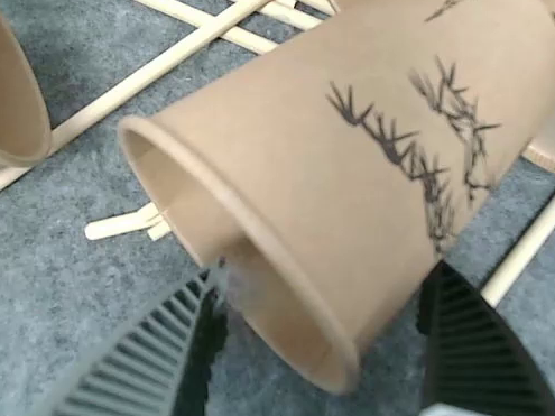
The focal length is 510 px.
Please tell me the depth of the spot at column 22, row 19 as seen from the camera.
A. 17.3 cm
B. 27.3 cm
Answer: A
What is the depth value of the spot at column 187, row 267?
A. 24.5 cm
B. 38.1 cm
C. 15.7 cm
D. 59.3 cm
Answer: C
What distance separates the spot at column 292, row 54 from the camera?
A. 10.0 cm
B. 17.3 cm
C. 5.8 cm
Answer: A
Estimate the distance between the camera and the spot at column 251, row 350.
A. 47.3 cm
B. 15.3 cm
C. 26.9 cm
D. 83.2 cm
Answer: B
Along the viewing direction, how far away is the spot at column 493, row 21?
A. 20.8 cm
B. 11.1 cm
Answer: B
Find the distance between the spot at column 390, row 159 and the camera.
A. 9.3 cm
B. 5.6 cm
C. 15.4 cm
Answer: A
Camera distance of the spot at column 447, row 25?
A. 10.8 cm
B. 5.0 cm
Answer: A
